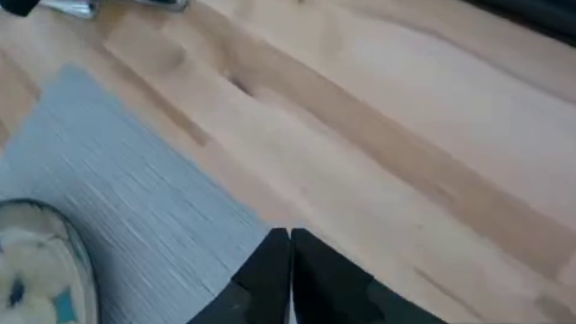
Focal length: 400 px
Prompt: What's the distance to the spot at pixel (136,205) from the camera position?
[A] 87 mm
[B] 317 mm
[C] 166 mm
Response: B

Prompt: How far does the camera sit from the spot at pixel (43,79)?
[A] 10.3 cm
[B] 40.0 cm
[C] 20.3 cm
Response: B

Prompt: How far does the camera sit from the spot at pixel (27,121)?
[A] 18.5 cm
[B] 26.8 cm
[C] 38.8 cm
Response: C

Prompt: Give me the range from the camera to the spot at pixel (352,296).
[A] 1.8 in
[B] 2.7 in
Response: B

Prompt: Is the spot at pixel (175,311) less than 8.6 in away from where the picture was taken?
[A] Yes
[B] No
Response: B

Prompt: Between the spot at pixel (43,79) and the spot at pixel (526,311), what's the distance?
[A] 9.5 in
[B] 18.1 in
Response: B

